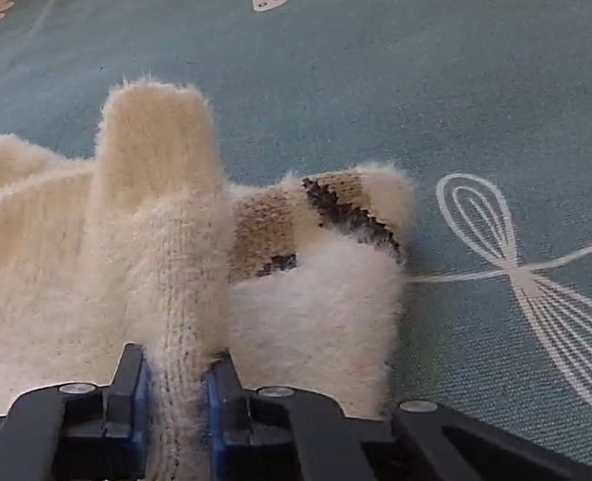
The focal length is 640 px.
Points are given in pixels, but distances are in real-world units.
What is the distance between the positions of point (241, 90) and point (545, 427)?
0.763 ft

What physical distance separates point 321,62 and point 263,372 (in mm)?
217

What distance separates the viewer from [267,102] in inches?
12.69

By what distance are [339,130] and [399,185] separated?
0.073m

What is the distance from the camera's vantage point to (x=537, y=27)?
0.311 meters

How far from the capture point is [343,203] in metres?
0.221

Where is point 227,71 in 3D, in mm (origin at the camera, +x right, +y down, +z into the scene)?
(-37, -94, 353)

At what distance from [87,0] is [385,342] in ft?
1.496

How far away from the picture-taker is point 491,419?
182 millimetres

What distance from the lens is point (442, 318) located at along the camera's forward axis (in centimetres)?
21.1

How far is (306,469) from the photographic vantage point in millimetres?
78

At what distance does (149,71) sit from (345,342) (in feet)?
0.873

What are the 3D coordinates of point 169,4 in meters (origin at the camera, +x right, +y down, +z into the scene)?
(-0.089, -0.173, 0.447)

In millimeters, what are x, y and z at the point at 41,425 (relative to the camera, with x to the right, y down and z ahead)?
(-34, 26, 82)

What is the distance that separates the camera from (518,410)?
7.14 inches

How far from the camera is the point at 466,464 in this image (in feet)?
0.253

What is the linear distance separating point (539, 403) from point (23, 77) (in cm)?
40.5

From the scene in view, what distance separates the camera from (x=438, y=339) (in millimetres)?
206
